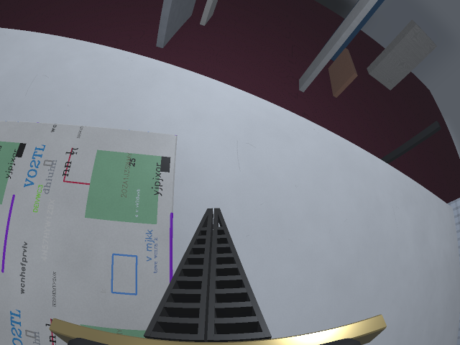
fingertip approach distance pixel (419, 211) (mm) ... 63
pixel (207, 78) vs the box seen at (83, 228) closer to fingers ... box seen at (83, 228)
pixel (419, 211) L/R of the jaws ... right
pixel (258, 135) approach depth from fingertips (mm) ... 71
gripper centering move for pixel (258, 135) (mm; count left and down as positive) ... [-33, -17]
